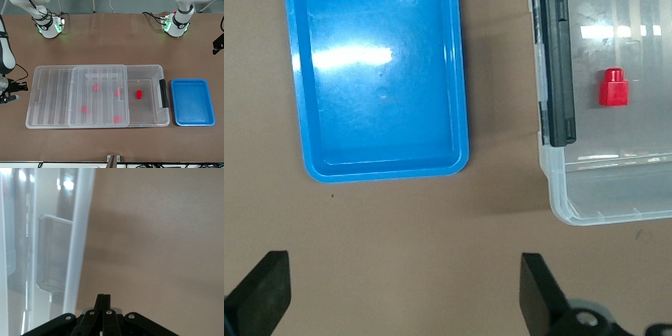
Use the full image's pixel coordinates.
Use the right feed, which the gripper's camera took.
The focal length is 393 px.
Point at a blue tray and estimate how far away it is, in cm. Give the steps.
Position in the image: (378, 87)
Opposite edges: (294, 80), (463, 64)
Span in pixels = sqrt((463 - 294)**2 + (80 - 64)**2) = 170 px
True span ~ 26.5 cm
Depth = focal length * true span / span in pixels = 393 * 26.5 / 170 = 61.3 cm
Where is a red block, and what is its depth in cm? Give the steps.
Position in the image: (612, 87)
Opposite edges: (613, 68), (613, 106)
Span in pixels = 106 - 68 = 38 px
True span ~ 5.8 cm
Depth = focal length * true span / span in pixels = 393 * 5.8 / 38 = 60.0 cm
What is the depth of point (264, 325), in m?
0.129
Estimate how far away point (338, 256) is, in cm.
67.4
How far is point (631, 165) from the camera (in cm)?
63.7
